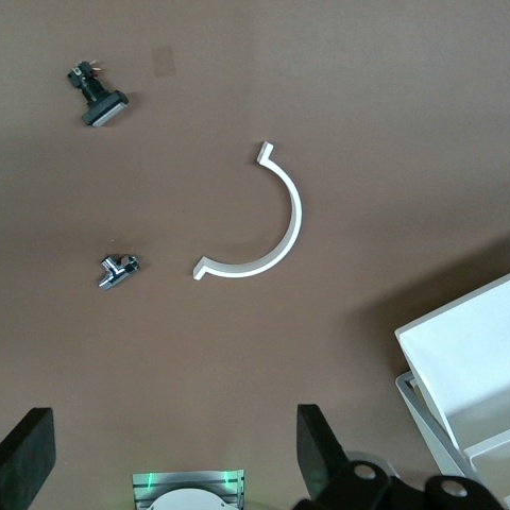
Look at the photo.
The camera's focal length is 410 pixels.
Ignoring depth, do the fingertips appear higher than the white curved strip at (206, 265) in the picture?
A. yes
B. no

B. no

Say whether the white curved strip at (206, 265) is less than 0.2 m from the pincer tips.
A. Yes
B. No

B. No

